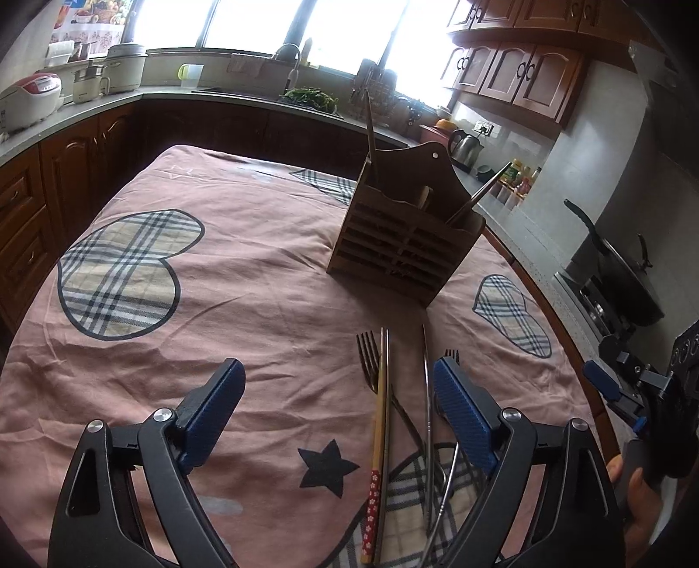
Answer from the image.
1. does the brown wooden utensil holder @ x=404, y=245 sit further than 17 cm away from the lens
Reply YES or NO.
YES
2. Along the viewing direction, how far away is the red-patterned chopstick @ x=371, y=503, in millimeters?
146 mm
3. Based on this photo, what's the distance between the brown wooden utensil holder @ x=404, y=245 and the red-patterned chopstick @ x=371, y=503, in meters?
0.252 m
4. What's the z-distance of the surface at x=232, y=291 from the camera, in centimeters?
24.6 cm
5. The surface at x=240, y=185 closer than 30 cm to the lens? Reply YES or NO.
NO
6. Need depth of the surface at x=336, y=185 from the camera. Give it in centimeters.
54.3 cm
